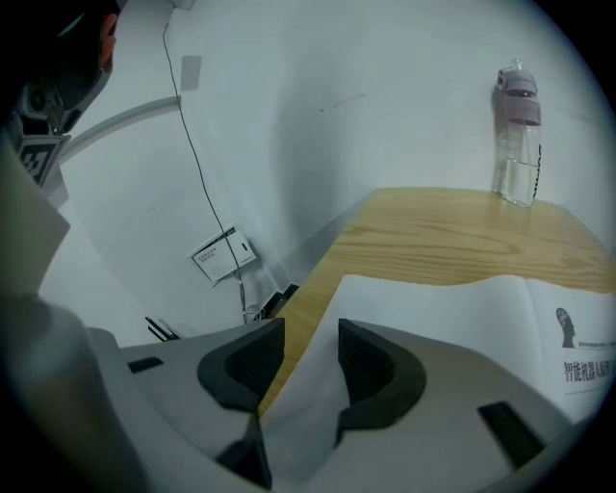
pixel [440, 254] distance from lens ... 14cm
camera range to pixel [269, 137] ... 45cm
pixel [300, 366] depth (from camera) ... 9cm
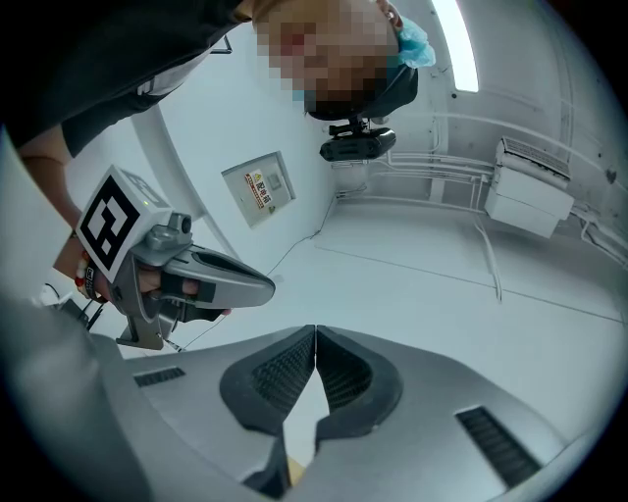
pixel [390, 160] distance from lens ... 143cm
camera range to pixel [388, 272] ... 111cm
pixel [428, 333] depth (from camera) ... 68cm
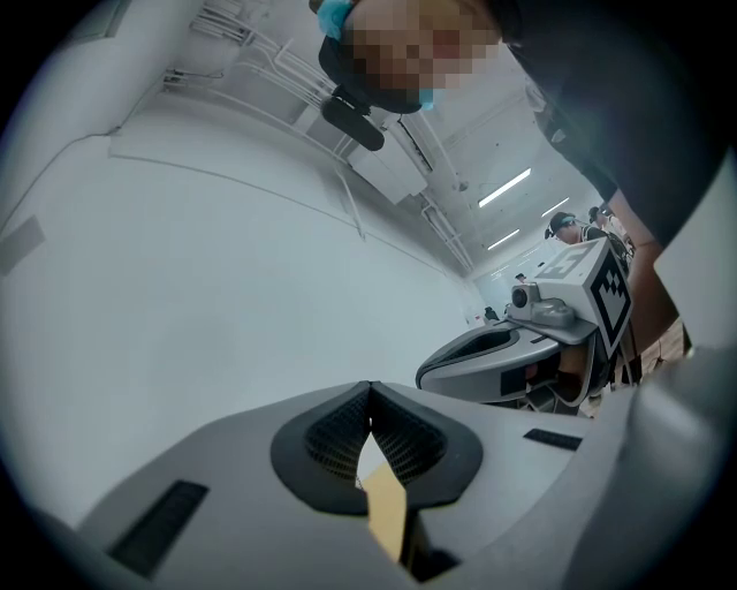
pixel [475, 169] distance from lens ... 251cm
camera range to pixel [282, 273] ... 69cm
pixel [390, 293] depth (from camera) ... 130cm
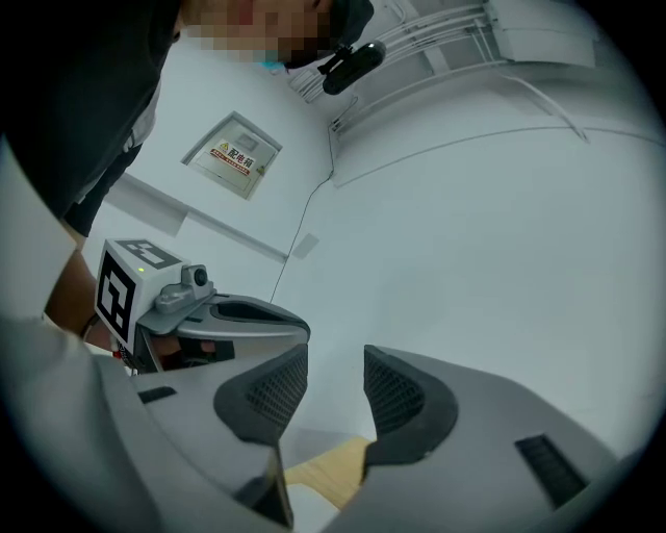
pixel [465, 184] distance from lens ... 53cm
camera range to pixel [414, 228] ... 64cm
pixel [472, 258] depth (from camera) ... 44cm
